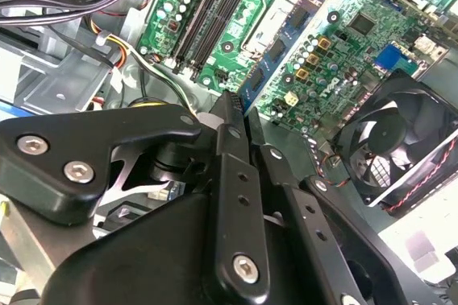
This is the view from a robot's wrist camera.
Operator: Would you be wrong to say the green motherboard at pixel <367, 31> is in neither the centre nor the left of the picture?
Robot: no
Operator: Suppose a robot drags the black fan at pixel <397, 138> a little to the left. Relative to the image, is that away from the centre or toward the centre?
Robot: toward the centre
